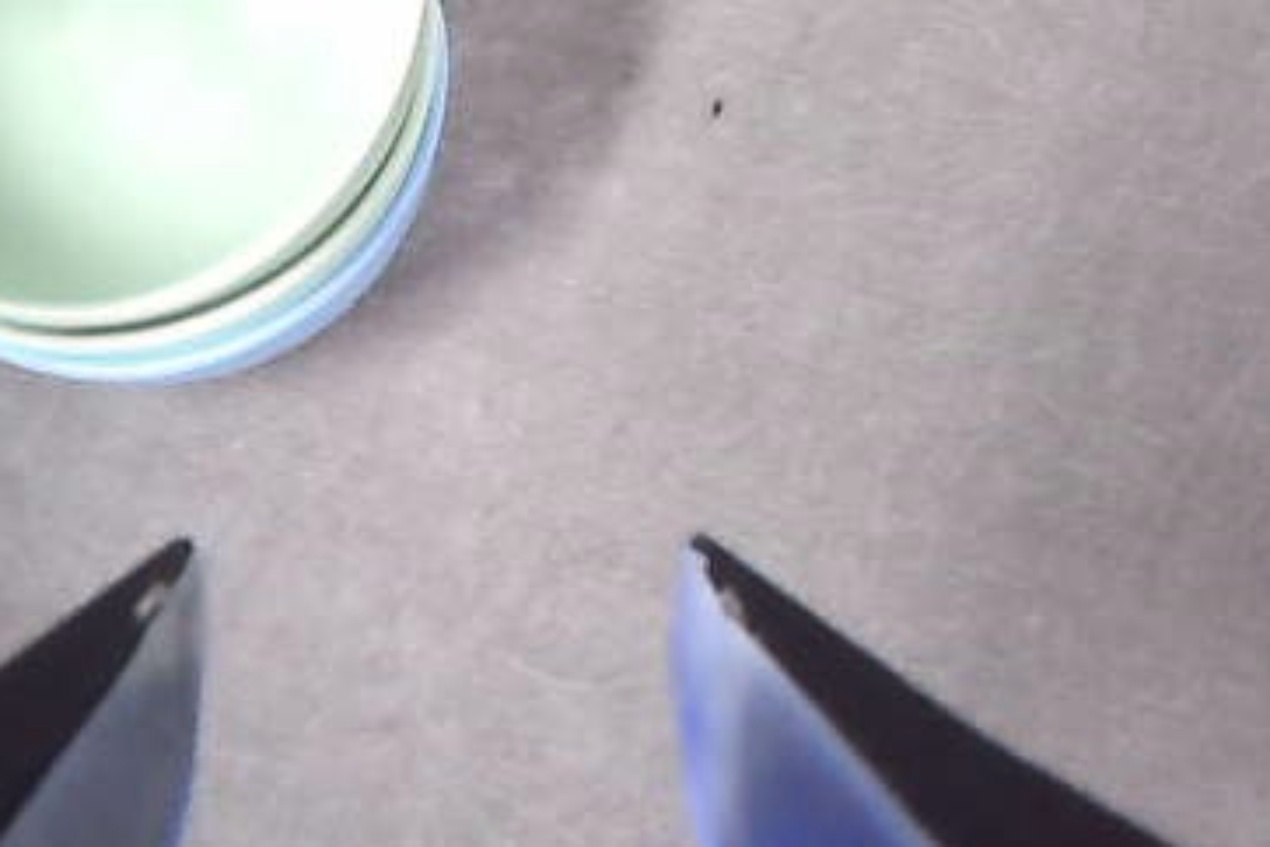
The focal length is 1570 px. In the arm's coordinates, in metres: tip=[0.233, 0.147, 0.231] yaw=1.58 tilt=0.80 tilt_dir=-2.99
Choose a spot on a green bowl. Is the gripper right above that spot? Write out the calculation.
Green bowl: at (103, 71)
Spot straight below the gripper: (580, 820)
Offset right in the image ≈ -0.105 m
Offset up in the image ≈ 0.162 m
Image right, in the arm's axes = (cos(yaw), sin(yaw)) = (cos(1.58), sin(1.58)) = (-0.009, 1.000)
Image up, in the arm's axes = (-sin(yaw), cos(yaw)) = (-1.000, -0.009)
Move = offset right · image right + offset up · image up = -0.105 · (-0.009, 1.000) + 0.162 · (-1.000, -0.009) = (-0.161, -0.106) m
Goal = tip + move = (0.233, 0.147) + (-0.161, -0.106) = (0.072, 0.041) m
Length of the move = √((-0.161)² + (-0.106)²) = 0.193 m
Lined up (within 0.02 m)? 0.193 ≥ 0.02, so no
